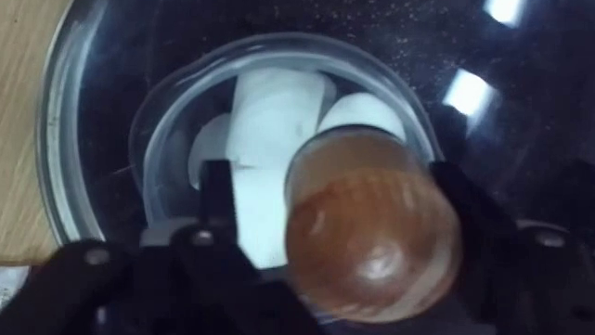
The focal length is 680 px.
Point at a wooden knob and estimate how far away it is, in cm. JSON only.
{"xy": [372, 239], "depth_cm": 13.5}
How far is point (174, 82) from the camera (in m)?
0.20
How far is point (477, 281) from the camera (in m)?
0.14
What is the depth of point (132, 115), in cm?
20.0
